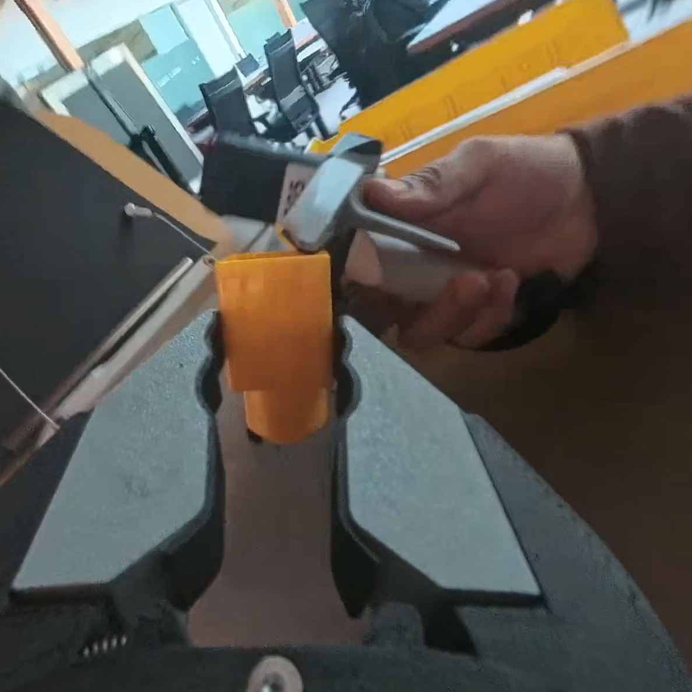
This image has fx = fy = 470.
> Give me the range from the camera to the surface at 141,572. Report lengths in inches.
It's 2.4 inches away.
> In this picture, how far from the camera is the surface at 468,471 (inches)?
The camera is 3.3 inches from the surface at 468,471.
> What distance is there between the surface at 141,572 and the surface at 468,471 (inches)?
Around 2.2 inches, point to point.
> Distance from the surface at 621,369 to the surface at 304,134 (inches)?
roughly 180.6 inches
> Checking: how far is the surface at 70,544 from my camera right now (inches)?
I'd say 2.4 inches.
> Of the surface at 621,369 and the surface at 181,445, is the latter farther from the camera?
No
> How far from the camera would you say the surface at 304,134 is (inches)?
The camera is 172.1 inches from the surface at 304,134.
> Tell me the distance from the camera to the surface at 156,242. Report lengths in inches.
About 16.0 inches.
